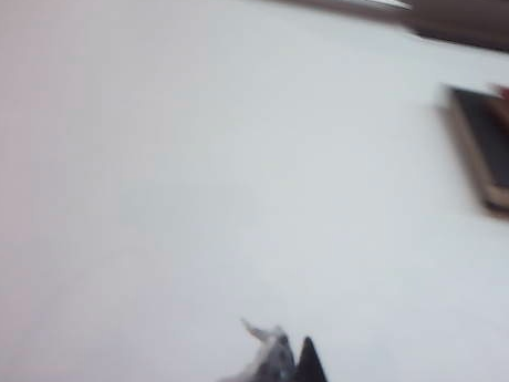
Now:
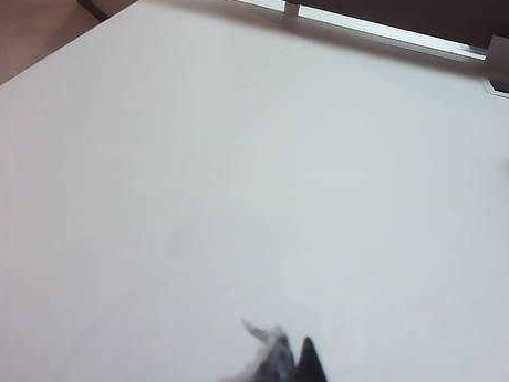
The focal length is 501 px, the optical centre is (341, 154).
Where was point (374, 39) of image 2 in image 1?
out of view
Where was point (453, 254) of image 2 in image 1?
[374, 202]
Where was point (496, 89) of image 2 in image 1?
[416, 34]
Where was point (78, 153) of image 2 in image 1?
out of view
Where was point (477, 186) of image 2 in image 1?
[398, 133]
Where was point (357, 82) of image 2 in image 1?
[273, 33]
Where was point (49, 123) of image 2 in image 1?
out of view
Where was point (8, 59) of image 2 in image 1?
out of view
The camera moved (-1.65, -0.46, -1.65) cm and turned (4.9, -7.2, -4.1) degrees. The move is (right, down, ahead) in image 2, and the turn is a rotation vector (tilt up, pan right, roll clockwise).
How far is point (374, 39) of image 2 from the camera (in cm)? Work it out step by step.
Match in image 1: out of view, so can't triangulate
Depth ≈ 79.7 cm
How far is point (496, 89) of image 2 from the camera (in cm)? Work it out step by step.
Match in image 1: (416, 34)
Lens distortion: small
Corrected for the turn = (416, 34) rotated by (-4.9, 7.2, 4.1) degrees = (487, 84)
Disparity in x = 487 − 496 = -9 px, too small to triangulate
Depth ≈ 72.5 cm
